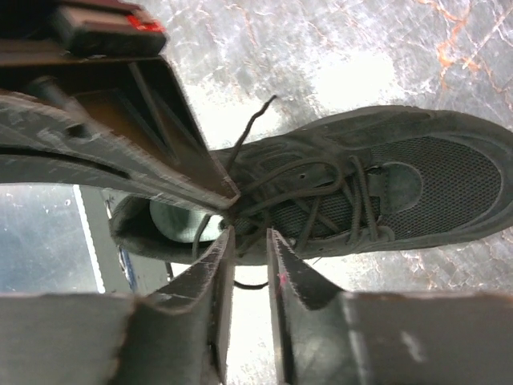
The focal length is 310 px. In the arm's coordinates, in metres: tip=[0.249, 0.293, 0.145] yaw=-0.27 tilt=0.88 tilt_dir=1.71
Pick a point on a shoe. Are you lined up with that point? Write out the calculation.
Shoe: pixel (387, 176)
Where the gripper would land if lowered straight down: (275, 225)
Gap right in the image ≈ 0.057 m
Gap up in the image ≈ 0.027 m
Image right, in the arm's axes = (cos(yaw), sin(yaw)) = (cos(-0.27), sin(-0.27)) = (0.964, -0.267)
Image up, in the arm's axes = (-sin(yaw), cos(yaw)) = (0.267, 0.964)
Move = gap right × image right + gap up × image up = 0.057 × (0.964, -0.267) + 0.027 × (0.267, 0.964) = (0.062, 0.011) m
New position = tip + move = (0.249, 0.293) + (0.062, 0.011) = (0.311, 0.304) m
Length of the move = √(0.062² + 0.011²) = 0.063 m
Lined up (within 0.02 m)? 0.063 ≥ 0.02, so no
